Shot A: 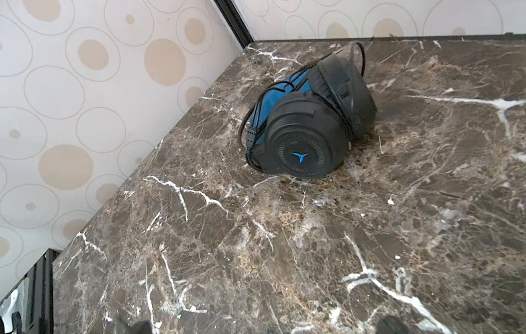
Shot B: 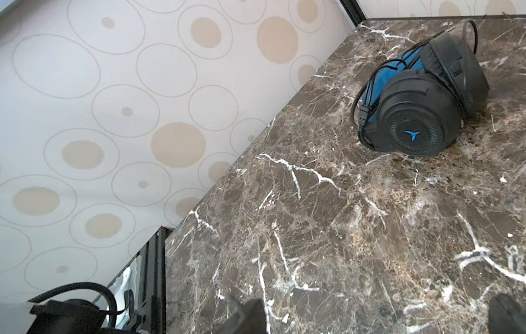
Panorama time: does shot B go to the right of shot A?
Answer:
no
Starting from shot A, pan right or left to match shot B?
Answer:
left
